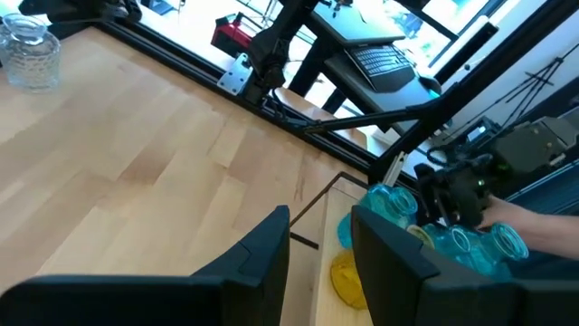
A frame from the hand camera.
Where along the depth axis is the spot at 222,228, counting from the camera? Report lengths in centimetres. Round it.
47 cm.
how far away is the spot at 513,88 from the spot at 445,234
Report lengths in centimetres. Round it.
368 cm.
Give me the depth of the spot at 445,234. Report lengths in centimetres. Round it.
32 cm.
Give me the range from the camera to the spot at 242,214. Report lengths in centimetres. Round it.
51 cm.
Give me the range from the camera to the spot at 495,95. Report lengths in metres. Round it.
3.16 m.
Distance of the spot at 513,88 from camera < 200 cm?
No.
